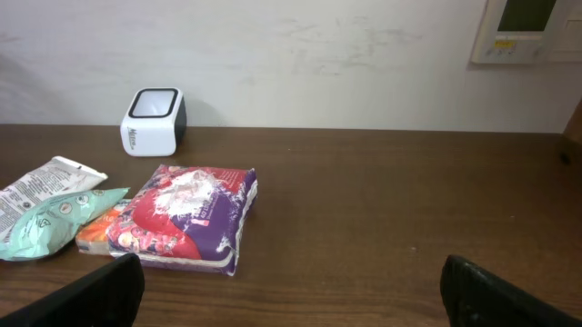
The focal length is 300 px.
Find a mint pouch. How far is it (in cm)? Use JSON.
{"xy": [47, 226], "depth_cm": 28.8}
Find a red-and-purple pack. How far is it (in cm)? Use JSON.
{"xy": [176, 226], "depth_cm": 27.4}
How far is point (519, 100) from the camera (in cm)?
57.6
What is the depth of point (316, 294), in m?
0.28
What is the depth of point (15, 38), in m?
0.55
